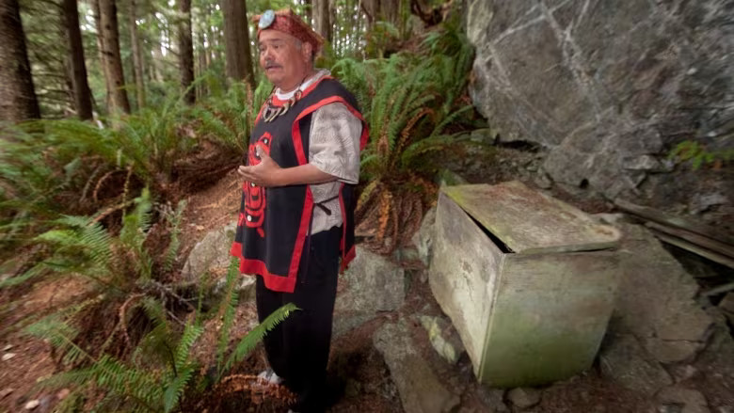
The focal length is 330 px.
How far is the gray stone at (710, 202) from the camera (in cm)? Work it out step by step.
Endpoints: (689, 211), (727, 197)
Actual size ~ 23.4 cm
Size in pixels = sqrt((727 - 689)**2 + (211 - 197)**2) = 40 px
Depth = focal length * actual size / size in pixels = 330 * 23.4 / 40 = 193.0 cm
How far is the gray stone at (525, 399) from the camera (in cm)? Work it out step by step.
Endpoints: (506, 398), (540, 398)
Actual size ~ 17.7 cm
Size in pixels = 540 - 506 = 34 px
Depth = focal length * actual size / size in pixels = 330 * 17.7 / 34 = 171.8 cm
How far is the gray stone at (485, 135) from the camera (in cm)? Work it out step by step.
Endpoints: (470, 134), (497, 136)
Actual size ~ 26.5 cm
Size in pixels = sqrt((497 - 470)**2 + (136 - 134)**2) = 27 px
Depth = focal length * actual size / size in pixels = 330 * 26.5 / 27 = 323.9 cm
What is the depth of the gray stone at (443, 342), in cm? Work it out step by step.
Endpoints: (429, 315), (454, 364)
Actual size ~ 33.7 cm
Size in pixels = sqrt((454 - 429)**2 + (364 - 315)**2) = 55 px
Depth = focal length * actual size / size in pixels = 330 * 33.7 / 55 = 202.2 cm
